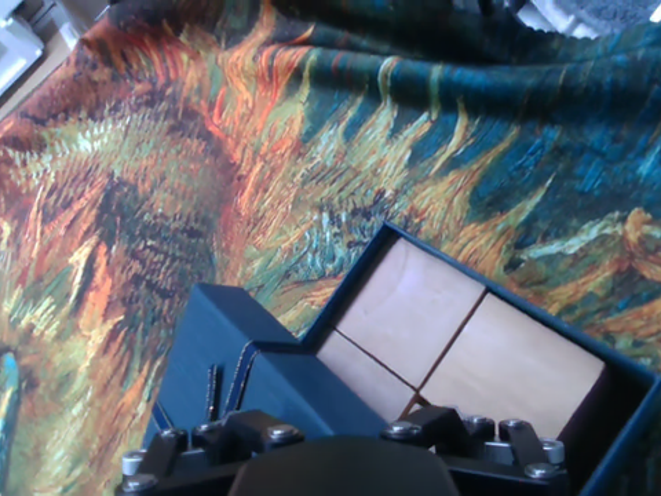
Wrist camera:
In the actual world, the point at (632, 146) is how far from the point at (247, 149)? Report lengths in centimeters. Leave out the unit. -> 27.0
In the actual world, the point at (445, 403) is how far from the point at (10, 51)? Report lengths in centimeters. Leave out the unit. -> 156.1
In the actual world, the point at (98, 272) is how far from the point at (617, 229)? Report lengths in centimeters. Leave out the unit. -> 37.6
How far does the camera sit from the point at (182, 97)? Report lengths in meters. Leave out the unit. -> 0.530
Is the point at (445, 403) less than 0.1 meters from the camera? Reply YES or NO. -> NO.
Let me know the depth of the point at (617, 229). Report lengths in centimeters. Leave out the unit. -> 34.0
